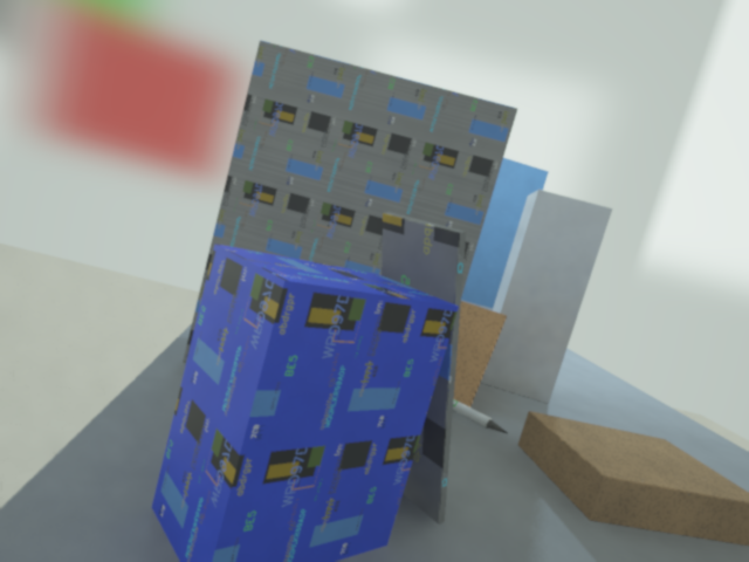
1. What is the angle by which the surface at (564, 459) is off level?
90 degrees
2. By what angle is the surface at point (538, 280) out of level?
90 degrees
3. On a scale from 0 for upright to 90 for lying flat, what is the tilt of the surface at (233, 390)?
0 degrees
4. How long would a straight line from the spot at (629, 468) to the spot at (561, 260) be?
27.4 cm
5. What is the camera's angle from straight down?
84 degrees
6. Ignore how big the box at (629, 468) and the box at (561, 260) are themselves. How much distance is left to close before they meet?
14.0 cm
